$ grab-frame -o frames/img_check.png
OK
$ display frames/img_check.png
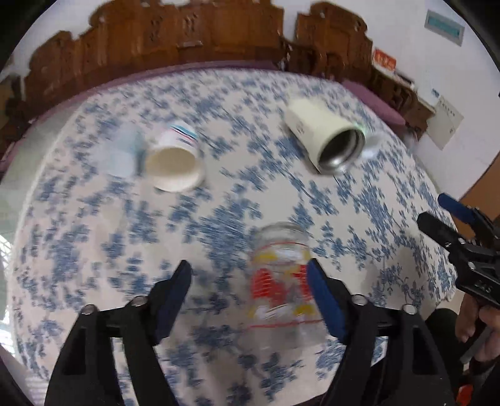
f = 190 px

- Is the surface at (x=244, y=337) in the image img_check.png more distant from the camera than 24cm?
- Nope.
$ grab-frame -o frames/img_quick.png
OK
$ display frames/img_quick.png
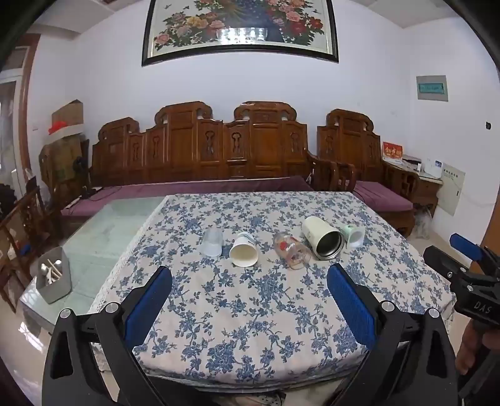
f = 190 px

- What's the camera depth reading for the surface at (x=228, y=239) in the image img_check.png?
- 20.8cm.
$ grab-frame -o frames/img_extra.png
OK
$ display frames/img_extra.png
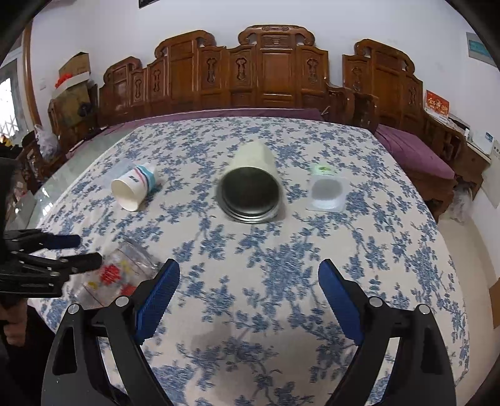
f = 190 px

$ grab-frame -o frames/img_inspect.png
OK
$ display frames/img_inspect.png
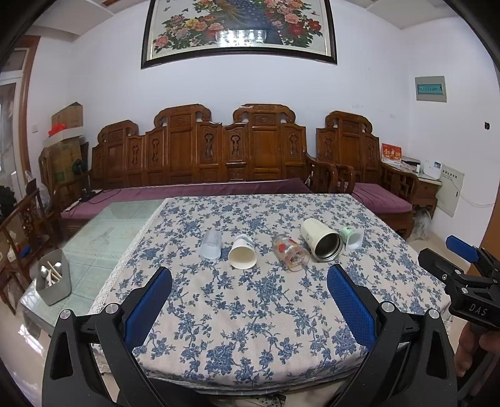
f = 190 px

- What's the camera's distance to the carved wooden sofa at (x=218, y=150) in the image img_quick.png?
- 149.4cm.
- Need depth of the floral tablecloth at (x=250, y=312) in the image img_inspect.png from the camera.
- 35.5cm.
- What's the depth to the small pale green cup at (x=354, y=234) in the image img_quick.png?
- 51.8cm.
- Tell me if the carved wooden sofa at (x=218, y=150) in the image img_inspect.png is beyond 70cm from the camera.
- Yep.
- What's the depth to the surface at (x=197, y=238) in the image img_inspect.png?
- 60.1cm.
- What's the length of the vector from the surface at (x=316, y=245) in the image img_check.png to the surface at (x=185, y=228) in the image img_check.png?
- 15.2cm.
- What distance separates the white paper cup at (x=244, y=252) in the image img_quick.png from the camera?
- 46.5cm.
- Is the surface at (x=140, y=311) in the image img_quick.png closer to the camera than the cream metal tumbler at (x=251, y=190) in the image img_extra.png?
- Yep.
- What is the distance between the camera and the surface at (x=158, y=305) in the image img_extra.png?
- 8.0cm.
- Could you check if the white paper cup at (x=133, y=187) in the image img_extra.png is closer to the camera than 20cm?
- Nope.
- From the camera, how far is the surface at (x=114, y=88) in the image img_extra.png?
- 122.3cm.
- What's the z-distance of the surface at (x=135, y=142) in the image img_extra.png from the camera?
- 57.9cm.
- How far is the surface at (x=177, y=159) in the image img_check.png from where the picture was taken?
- 20.2cm.
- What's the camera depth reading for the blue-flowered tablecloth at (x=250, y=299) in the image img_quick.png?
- 38.0cm.
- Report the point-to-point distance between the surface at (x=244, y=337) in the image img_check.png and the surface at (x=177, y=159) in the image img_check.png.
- 20.0cm.
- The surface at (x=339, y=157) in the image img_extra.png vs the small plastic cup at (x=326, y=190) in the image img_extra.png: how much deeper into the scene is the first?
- 14.9cm.
